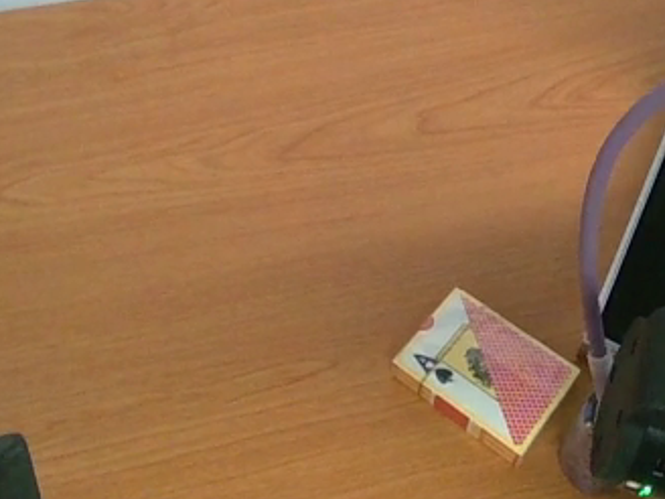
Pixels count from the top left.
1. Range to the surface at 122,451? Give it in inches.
about 18.6 inches
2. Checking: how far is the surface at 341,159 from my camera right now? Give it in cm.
about 57.5 centimeters
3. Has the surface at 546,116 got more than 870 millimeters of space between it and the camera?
no
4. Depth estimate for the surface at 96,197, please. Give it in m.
about 0.570 meters
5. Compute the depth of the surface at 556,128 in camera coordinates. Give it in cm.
about 57.8 centimeters
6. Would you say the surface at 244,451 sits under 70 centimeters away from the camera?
yes
